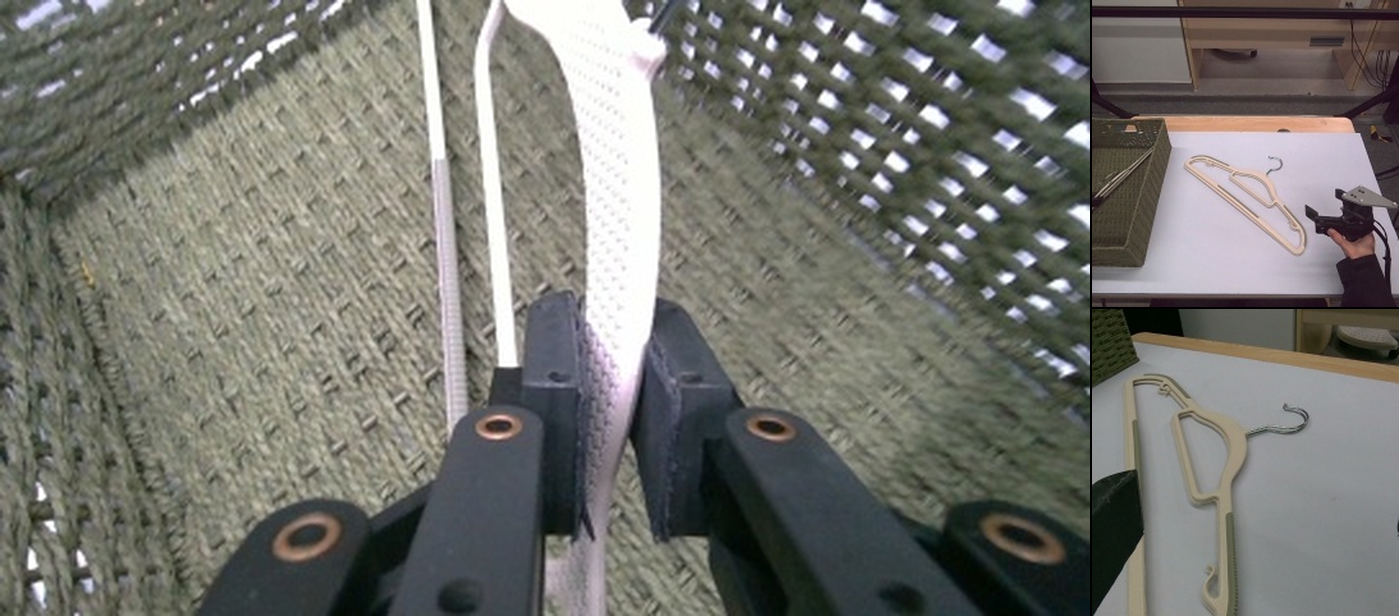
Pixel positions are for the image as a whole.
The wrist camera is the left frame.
The estimated depth of pixel (706,576) from the camera is 165 millimeters.
Of pixel (298,108) and pixel (972,398), the camera is farther from pixel (298,108).
Pixel (885,32) sits 140 millimeters from the camera.
Measured point to point, pixel (972,172) and pixel (298,108) are 259 millimeters apart.
Pixel (350,302) lies at roughly 217 millimeters from the camera.
The photo places pixel (972,172) at a depth of 146 millimeters.
Along the camera's viewing axis, pixel (19,172) is 240 millimeters out.
